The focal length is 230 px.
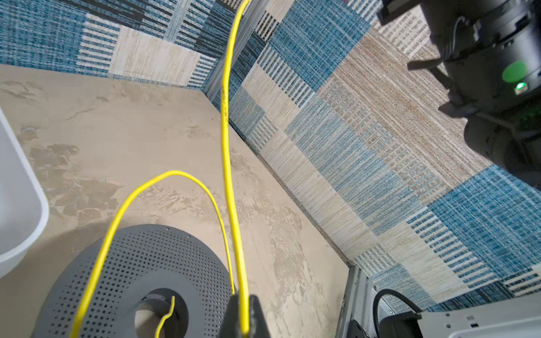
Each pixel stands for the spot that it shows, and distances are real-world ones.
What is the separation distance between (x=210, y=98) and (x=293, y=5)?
37.7 centimetres

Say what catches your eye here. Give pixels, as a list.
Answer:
- yellow cable [224,120]

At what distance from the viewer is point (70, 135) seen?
0.344 m

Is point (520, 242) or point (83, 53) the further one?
point (520, 242)

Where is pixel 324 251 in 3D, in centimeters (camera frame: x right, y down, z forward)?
(14.4, 21.3, 65.2)

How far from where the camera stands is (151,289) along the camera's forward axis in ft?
0.739

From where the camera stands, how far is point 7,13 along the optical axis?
1.095 feet

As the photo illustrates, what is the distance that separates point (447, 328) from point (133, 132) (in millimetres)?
600

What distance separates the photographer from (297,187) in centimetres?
76.8

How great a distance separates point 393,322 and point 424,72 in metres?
0.508

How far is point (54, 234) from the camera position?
9.77 inches

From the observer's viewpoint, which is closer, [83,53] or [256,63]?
[83,53]

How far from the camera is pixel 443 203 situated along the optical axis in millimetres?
613

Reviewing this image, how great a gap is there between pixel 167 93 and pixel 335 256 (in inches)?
25.04

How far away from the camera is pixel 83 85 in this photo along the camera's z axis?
431 millimetres

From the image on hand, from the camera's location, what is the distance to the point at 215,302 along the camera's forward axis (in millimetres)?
265

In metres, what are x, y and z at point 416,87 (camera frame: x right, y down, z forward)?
(0.341, -0.181, 0.597)
